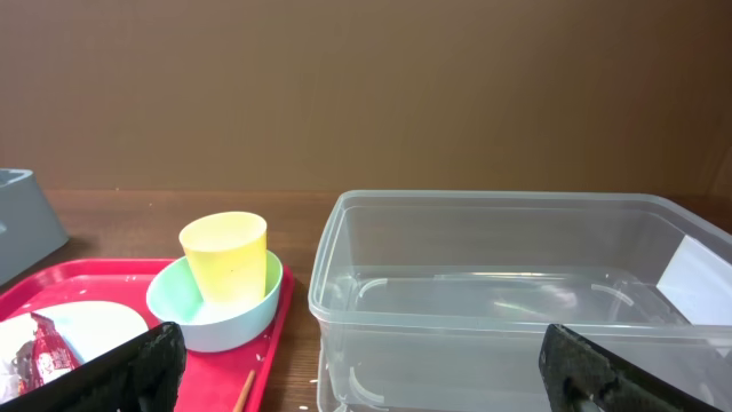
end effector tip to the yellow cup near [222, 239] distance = 11 inches
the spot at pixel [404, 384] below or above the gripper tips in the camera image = below
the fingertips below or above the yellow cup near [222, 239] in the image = below
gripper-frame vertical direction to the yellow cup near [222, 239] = down
